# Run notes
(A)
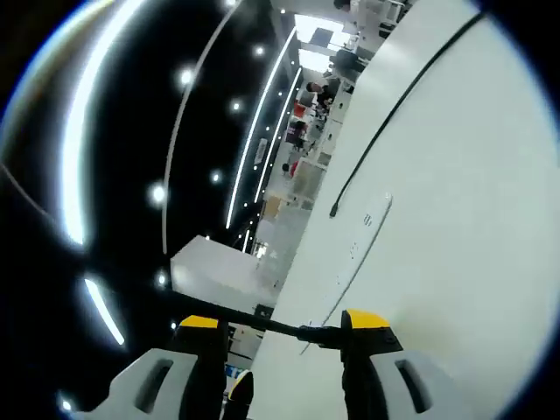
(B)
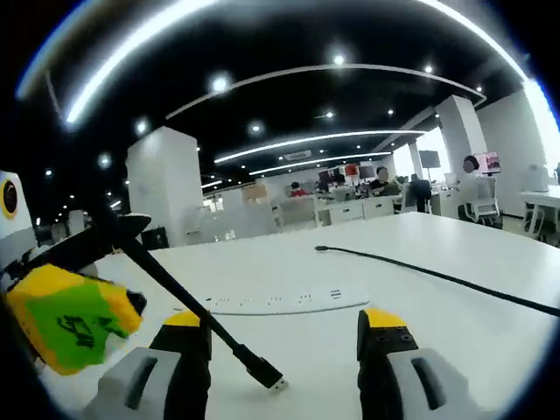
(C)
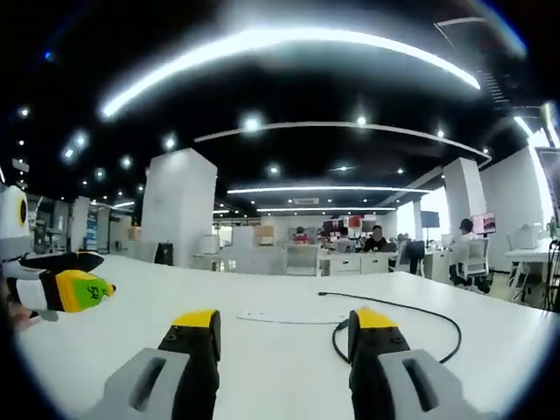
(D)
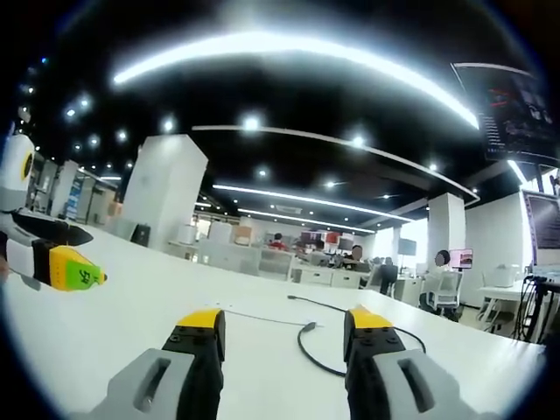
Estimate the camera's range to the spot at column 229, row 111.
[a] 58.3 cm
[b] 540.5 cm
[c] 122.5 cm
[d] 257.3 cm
d

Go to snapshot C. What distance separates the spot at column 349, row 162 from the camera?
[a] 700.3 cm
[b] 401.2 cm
b

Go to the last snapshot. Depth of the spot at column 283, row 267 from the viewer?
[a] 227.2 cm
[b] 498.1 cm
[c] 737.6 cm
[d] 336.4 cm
a

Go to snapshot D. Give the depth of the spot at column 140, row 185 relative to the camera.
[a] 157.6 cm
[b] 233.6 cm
b

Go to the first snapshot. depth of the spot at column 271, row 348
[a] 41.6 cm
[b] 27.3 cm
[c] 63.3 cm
c

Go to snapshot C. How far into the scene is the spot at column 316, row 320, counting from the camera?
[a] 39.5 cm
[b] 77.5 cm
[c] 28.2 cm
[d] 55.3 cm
a

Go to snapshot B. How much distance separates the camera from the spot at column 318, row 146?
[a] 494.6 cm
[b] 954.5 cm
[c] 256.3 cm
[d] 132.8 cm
a

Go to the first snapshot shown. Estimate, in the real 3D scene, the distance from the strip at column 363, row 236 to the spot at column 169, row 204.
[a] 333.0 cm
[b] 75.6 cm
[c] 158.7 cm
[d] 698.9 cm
a

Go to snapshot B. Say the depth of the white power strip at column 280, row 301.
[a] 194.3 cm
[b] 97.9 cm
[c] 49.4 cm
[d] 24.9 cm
d

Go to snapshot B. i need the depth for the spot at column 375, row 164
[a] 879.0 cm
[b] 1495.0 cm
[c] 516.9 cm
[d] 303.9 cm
c

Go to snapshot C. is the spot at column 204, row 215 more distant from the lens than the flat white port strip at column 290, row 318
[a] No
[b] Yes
b

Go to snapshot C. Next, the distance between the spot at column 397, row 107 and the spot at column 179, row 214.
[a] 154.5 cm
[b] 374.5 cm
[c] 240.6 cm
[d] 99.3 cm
b

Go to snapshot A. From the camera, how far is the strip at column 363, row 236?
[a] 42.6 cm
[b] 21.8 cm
b

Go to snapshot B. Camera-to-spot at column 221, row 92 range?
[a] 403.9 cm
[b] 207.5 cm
b

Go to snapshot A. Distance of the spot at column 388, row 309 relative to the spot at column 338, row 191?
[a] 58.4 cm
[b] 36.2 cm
b

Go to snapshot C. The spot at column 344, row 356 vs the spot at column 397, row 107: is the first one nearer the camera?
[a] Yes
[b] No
a

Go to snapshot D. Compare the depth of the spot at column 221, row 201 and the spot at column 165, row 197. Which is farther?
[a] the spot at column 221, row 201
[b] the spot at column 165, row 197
a

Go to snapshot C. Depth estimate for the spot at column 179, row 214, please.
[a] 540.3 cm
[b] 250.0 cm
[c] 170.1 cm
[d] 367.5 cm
b

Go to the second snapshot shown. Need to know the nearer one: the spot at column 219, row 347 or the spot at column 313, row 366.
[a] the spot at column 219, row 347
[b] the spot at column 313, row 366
b

